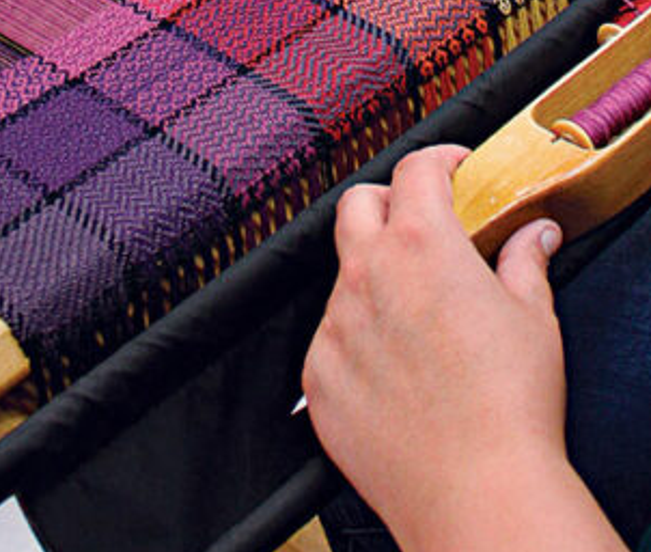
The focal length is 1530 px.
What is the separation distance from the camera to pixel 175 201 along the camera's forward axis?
87 cm

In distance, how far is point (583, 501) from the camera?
2.20 feet

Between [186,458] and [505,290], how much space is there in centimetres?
19

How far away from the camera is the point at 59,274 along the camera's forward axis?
2.70ft

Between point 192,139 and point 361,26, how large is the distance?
15cm

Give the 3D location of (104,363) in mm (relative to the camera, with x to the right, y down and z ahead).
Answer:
(-110, 43, 768)

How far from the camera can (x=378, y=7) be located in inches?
38.7

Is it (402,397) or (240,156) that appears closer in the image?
(402,397)

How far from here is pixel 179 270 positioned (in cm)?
86

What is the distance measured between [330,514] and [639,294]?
0.25 meters

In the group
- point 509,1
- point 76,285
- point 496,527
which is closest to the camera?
point 496,527

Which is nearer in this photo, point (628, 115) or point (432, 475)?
point (432, 475)

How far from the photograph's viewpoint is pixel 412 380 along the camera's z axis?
72 cm

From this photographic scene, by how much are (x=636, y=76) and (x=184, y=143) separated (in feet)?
0.86

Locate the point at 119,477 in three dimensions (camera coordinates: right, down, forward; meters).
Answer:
(-0.10, 0.10, 0.79)

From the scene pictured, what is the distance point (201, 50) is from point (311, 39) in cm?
7

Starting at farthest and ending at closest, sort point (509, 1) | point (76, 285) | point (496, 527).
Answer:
point (509, 1)
point (76, 285)
point (496, 527)

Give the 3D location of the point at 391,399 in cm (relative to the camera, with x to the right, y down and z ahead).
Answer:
(3, 6, 73)

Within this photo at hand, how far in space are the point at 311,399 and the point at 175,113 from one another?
0.22m

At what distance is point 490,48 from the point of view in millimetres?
1011

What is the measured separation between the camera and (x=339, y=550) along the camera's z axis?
3.27 ft

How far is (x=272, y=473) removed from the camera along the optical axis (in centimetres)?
82

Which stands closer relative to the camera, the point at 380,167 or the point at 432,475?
the point at 432,475
